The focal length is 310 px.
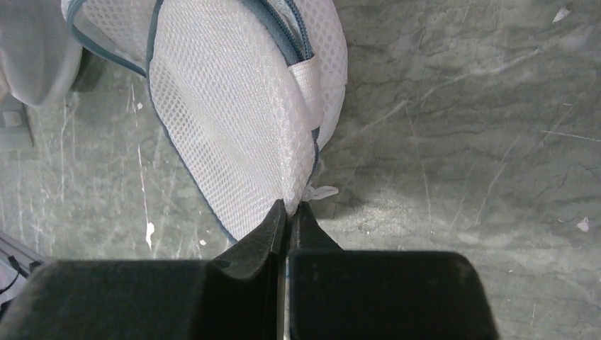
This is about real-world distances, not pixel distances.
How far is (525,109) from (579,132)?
2.3cm

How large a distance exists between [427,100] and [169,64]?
0.448 feet

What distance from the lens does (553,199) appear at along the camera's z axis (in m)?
0.14

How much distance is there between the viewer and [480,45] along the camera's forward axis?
0.15 metres

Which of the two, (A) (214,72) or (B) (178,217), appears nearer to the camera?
(A) (214,72)

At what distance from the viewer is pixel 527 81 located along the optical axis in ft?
0.46

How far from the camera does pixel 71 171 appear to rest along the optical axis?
391 millimetres

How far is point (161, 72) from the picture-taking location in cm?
16.7

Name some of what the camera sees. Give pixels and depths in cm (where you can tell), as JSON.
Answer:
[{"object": "zipper", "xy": [288, 35], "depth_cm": 10.7}, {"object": "mesh", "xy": [234, 114]}]

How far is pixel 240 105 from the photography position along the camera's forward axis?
0.14 metres

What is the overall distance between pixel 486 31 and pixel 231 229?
0.544 feet

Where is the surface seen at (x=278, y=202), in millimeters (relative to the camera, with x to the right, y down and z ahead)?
(-12, 15, 136)

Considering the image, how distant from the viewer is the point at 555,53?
13.3 centimetres

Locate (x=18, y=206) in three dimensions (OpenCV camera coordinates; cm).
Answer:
(-49.2, 6.5, 52.0)

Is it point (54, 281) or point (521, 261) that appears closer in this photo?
point (54, 281)

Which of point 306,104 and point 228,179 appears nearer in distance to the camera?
point 306,104

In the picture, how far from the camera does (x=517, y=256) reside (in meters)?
0.15

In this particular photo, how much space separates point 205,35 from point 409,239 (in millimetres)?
153
